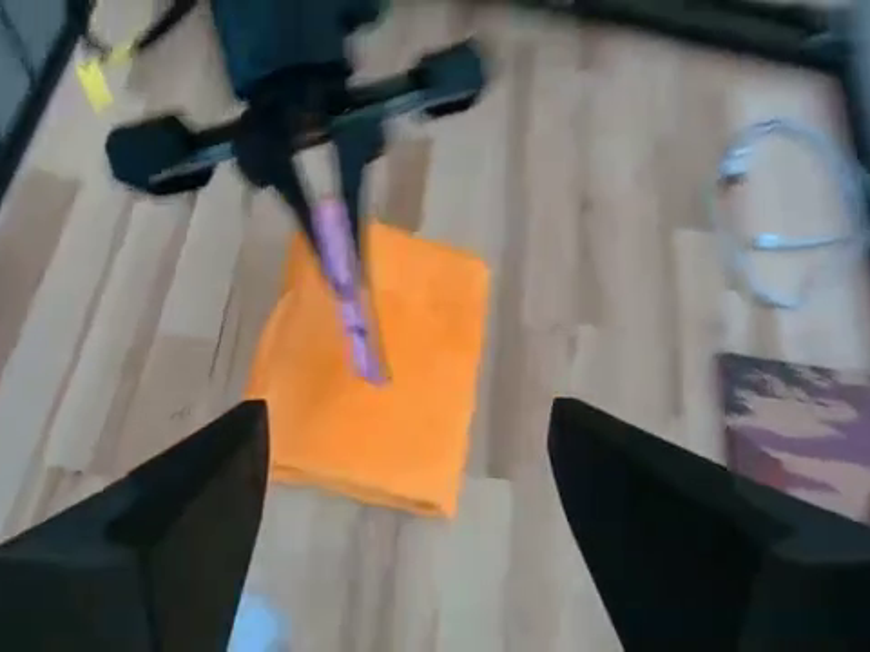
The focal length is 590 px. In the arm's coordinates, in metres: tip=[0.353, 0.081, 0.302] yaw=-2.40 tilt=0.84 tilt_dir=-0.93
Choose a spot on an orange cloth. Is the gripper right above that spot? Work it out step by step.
Orange cloth: pixel (370, 442)
Going straight down, the gripper lands at: (324, 571)
Gap right in the picture ~ 0.028 m
Gap up in the picture ~ 0.079 m
Picture right, in the arm's axes = (cos(yaw), sin(yaw)) = (cos(-2.40), sin(-2.40)) = (-0.737, -0.675)
Picture up, in the arm's axes = (-sin(yaw), cos(yaw)) = (0.675, -0.737)
Move = gap right * picture right + gap up * picture up = 0.028 * (-0.737, -0.675) + 0.079 * (0.675, -0.737) = (0.033, -0.077) m
New position = tip + move = (0.353, 0.081) + (0.033, -0.077) = (0.386, 0.004) m
Length of the move = sqrt(0.033**2 + (-0.077)**2) = 0.084 m
Lined up (within 0.02 m)? 0.084 >= 0.02, so no
